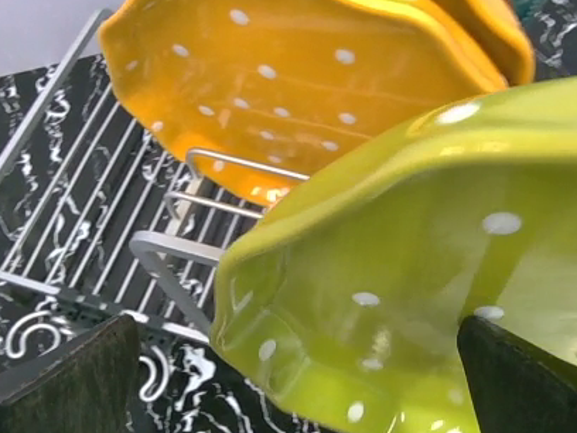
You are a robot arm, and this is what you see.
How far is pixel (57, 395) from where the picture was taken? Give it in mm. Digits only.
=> 96
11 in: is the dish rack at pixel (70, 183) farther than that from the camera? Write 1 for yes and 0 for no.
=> 1
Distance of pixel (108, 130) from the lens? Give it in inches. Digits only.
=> 24.8
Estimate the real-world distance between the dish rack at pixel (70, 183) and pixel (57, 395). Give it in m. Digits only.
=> 0.525
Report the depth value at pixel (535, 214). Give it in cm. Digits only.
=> 9.9
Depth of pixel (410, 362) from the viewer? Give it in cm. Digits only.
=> 17.8
